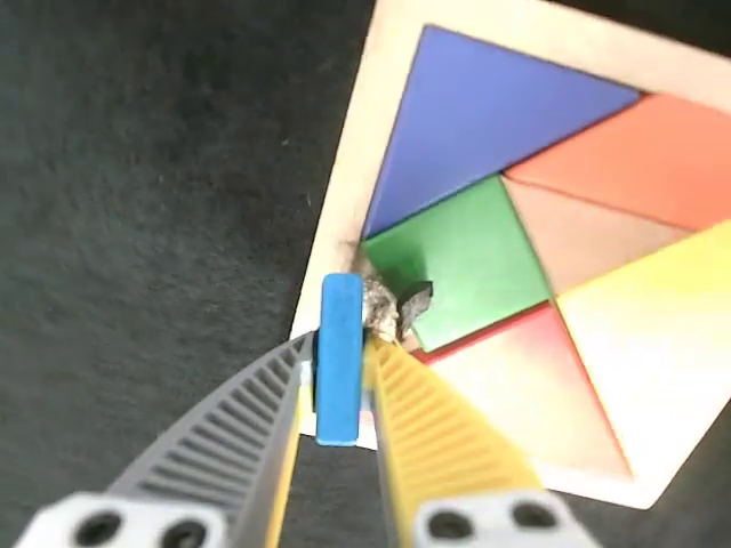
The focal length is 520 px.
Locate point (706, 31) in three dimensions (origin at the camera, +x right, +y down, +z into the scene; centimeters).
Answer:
(7.2, -4.8, 10.5)

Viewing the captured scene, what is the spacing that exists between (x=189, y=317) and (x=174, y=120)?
0.173 feet

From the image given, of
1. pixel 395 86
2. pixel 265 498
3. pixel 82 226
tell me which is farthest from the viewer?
pixel 82 226

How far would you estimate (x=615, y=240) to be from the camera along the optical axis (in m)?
0.120

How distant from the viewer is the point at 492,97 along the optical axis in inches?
4.23

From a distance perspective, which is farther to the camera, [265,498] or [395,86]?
[395,86]

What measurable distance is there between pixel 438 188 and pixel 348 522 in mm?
119

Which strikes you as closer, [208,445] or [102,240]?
[208,445]

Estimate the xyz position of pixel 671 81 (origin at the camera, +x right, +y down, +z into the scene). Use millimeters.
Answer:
(64, -38, 105)

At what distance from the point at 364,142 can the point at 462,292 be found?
4.4 cm

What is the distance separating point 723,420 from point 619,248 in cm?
7.0

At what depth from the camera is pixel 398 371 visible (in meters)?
0.110

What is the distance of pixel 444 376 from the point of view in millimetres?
136

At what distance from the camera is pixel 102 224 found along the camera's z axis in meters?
0.130

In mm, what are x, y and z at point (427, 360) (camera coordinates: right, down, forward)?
(19, 24, 134)

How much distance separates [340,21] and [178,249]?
6.7cm

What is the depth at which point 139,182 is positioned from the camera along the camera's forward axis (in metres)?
0.125

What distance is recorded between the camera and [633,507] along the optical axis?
0.535 ft

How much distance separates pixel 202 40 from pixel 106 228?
0.053 meters

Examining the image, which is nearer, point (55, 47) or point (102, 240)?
point (55, 47)

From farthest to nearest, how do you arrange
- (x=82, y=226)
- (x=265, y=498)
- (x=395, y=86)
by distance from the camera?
(x=82, y=226) → (x=395, y=86) → (x=265, y=498)

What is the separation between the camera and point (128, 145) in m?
0.121

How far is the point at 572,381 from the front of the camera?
13.6 cm
